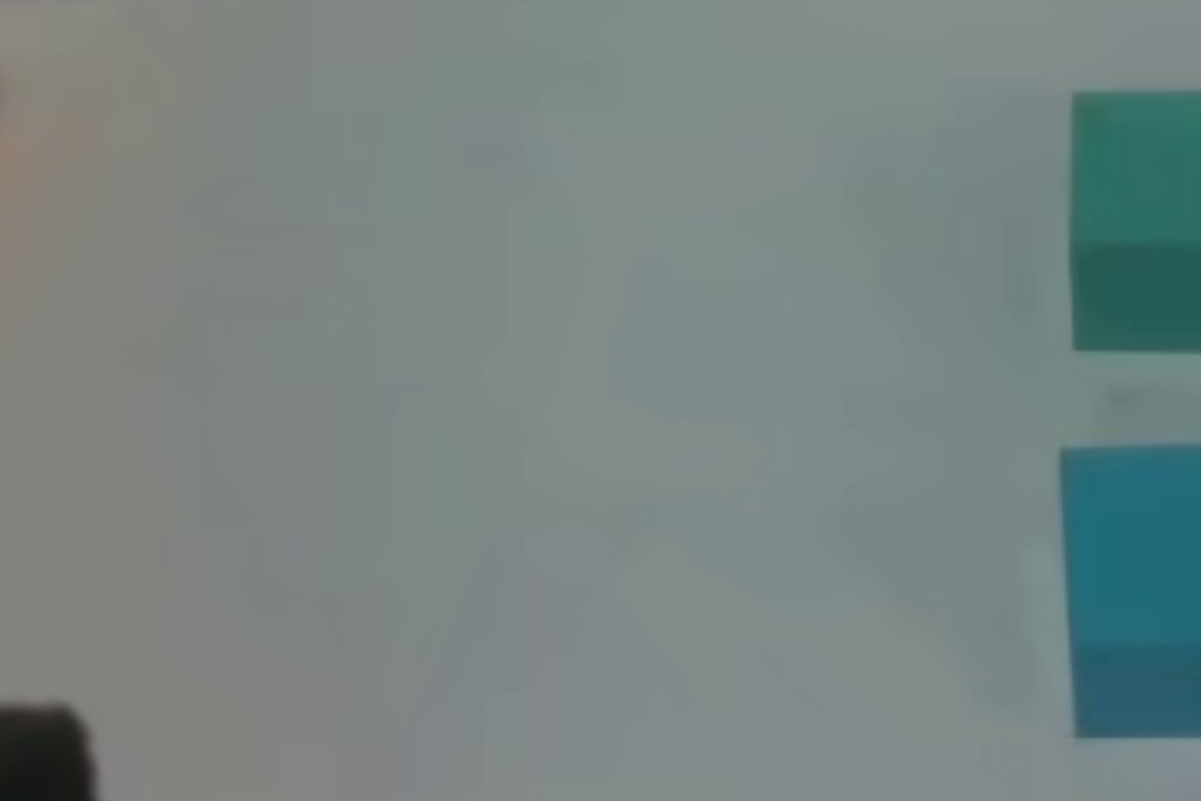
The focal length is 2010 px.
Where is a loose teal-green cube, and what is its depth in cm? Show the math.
Position in the image: (1176, 220)
Opposite edges: (1174, 91), (1174, 352)
Apparent size = 352 - 91 = 261 px
Real size ≈ 5.5 cm
Distance = focal length · real size / apparent size = 2010 · 5.5 / 261 = 42.4 cm
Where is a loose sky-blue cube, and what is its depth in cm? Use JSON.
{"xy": [1182, 590], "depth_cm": 35.2}
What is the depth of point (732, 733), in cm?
38.4
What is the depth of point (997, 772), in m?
0.37
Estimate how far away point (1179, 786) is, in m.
0.37
